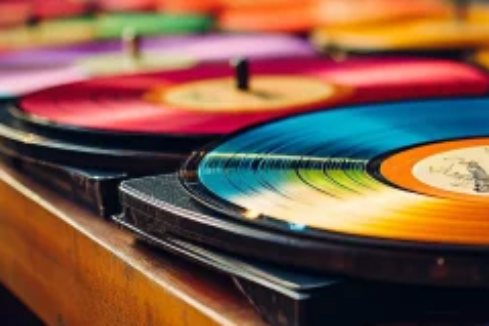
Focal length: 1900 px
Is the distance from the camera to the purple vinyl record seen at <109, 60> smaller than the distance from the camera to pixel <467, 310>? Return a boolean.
False
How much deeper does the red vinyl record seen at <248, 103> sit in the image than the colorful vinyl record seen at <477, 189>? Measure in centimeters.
24.6
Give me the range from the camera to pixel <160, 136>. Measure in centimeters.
104.7
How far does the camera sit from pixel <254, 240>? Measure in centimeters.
87.0
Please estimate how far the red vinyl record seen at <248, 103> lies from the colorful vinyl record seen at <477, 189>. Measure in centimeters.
28.1
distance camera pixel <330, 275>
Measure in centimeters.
85.8
